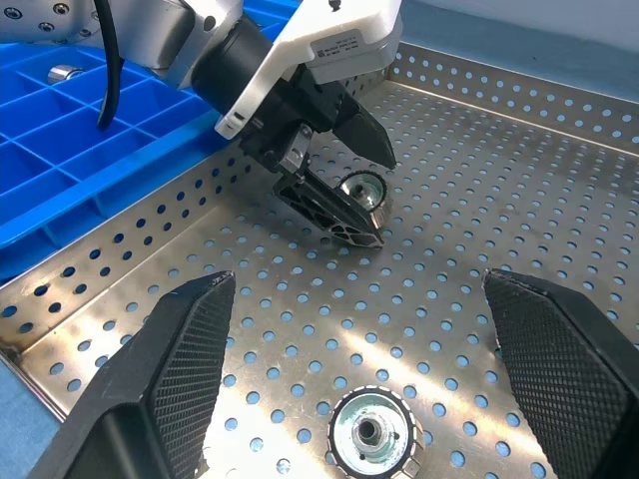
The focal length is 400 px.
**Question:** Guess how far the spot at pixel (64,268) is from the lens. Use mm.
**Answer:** 211mm.

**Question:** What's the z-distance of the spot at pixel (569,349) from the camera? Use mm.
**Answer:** 69mm.

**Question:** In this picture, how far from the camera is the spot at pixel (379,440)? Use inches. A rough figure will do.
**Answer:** 7in.

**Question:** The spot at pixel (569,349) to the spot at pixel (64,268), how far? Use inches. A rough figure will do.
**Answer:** 9in.

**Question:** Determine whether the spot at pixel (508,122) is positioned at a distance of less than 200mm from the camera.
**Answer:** No.

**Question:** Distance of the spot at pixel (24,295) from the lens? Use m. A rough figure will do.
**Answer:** 0.20m.

